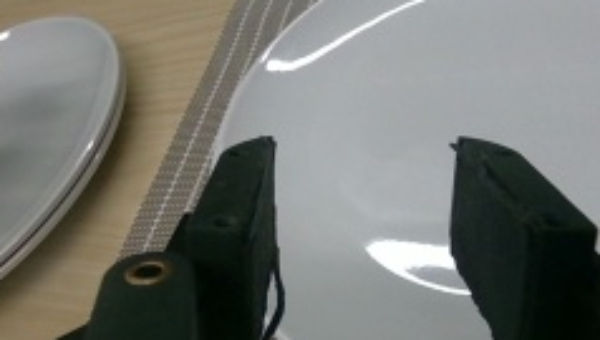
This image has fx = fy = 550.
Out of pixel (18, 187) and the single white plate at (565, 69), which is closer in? the single white plate at (565, 69)
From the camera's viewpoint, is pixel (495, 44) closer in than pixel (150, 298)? no
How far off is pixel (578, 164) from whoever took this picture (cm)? ~17.6 centimeters
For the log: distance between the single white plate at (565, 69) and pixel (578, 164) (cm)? ~4.4 centimeters
